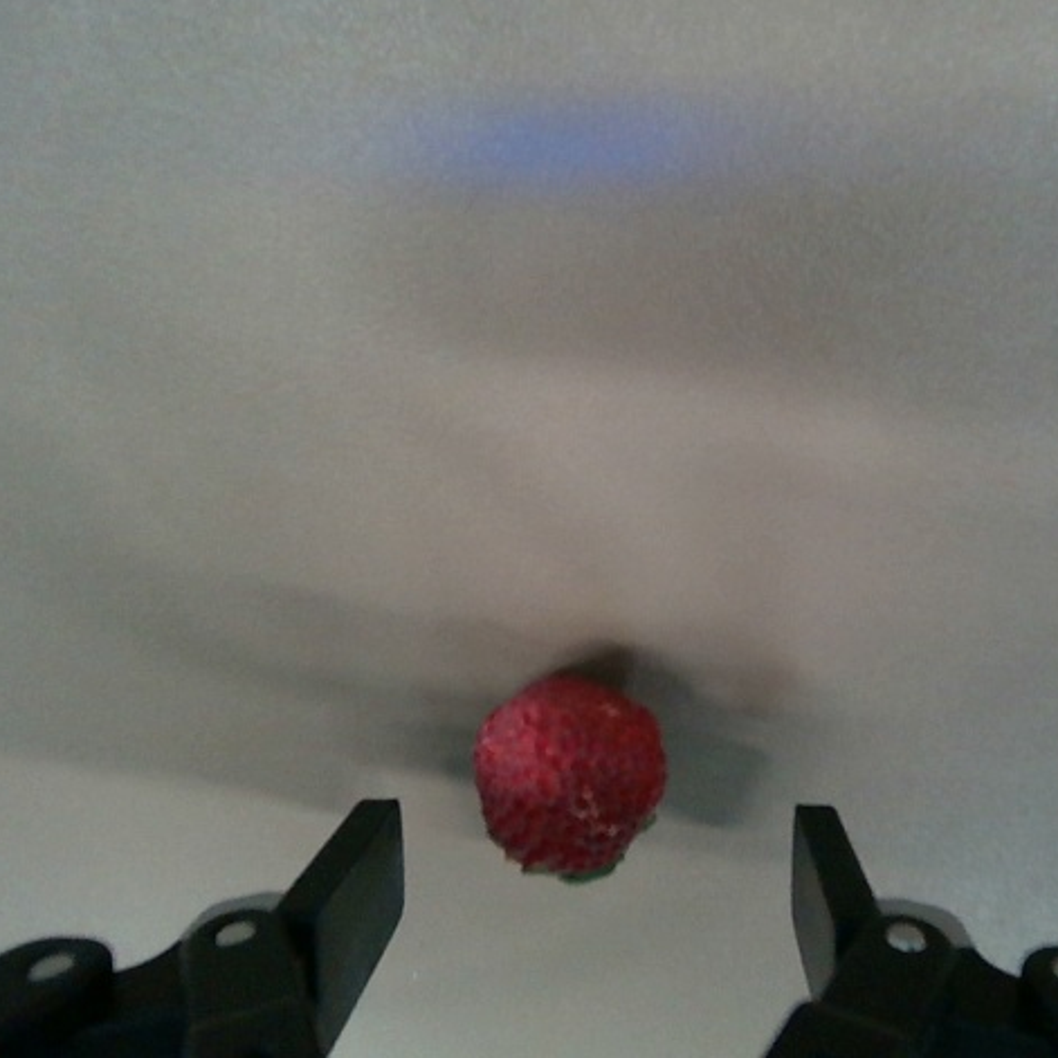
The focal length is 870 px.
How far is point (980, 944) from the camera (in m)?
0.186
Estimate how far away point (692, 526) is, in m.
0.140
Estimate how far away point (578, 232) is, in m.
0.119
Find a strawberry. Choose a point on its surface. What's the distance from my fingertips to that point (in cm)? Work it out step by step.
Where the fingertips would meet: pixel (604, 839), depth ≈ 16.4 cm
Strawberry: pixel (569, 755), depth ≈ 13.0 cm
Forward = object depth − fingertip depth = 13.0 − 16.4 = -3.4 cm
Right of the fingertips ≈ -0.3 cm
Down from the fingertips ≈ -2.5 cm
Total distance = √(forward² + right² + down²) = √((-3.4)² + (-0.3)² + (-2.5)²) = 4.2 cm
